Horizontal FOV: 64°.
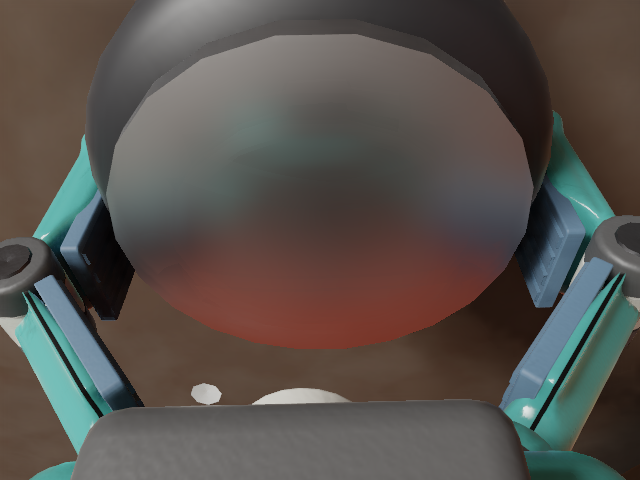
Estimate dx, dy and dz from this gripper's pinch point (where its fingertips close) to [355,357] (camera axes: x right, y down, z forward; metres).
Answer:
(0.019, 0.084, 0.142)

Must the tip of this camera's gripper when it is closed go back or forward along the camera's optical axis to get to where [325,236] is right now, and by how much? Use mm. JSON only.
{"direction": "back", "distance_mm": 43}

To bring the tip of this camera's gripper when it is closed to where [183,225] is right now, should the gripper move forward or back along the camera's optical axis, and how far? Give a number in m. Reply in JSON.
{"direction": "back", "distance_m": 0.045}

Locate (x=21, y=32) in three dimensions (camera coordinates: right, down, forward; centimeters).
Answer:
(-8.8, -6.1, 15.2)

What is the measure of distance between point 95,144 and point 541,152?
0.270 feet

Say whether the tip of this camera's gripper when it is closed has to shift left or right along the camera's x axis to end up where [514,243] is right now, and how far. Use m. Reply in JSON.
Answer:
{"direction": "right", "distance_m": 0.036}

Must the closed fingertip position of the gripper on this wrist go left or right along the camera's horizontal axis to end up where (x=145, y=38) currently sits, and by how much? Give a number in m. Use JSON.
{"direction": "left", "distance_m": 0.027}

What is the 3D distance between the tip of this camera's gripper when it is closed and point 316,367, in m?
0.175

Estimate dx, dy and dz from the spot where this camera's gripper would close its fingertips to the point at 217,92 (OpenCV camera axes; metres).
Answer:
(-0.015, 0.000, -0.061)

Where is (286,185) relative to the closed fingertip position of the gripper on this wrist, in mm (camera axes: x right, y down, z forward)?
(-6, 12, -52)

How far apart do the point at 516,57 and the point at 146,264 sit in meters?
0.075

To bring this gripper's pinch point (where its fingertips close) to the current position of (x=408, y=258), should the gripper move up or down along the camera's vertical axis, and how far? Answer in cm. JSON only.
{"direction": "down", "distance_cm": 2.4}

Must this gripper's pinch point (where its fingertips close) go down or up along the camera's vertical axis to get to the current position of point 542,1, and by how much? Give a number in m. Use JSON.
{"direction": "up", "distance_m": 0.047}

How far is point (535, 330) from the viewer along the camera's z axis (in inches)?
10.24

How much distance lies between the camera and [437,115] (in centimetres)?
7.6

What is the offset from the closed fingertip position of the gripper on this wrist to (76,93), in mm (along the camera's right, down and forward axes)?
(-78, -26, 31)

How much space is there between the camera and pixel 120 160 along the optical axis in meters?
0.083

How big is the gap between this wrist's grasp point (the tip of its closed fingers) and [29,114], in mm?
105

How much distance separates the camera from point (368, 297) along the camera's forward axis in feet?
0.340

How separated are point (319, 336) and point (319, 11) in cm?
6.7
